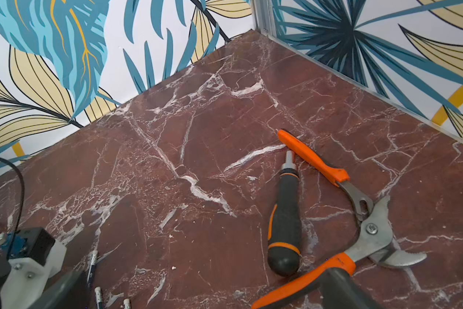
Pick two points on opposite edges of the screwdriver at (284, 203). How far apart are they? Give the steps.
Physical size ≈ 13.0 cm
Opposite edges: (284, 163), (284, 276)
Apparent size = 276 − 163 = 113 px
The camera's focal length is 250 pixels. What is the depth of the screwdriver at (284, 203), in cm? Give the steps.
Distance from the camera = focal length × physical size ÷ apparent size = 250 × 13.0 ÷ 113 = 28.8 cm
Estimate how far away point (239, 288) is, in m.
0.275
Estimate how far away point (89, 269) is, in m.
0.351
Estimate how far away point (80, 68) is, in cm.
56.0
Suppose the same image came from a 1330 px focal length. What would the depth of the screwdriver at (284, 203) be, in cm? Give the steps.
Distance from the camera = focal length × physical size ÷ apparent size = 1330 × 13.0 ÷ 113 = 153.0 cm
